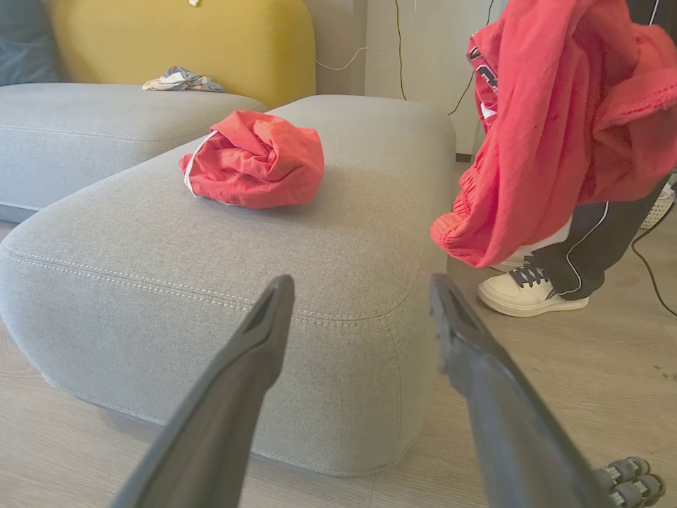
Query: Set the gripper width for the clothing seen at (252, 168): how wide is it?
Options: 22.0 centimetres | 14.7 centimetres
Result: 14.7 centimetres
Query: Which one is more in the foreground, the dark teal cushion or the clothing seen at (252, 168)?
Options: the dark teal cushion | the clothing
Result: the clothing
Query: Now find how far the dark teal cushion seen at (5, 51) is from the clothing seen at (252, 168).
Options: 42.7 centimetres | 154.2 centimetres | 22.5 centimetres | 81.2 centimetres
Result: 154.2 centimetres
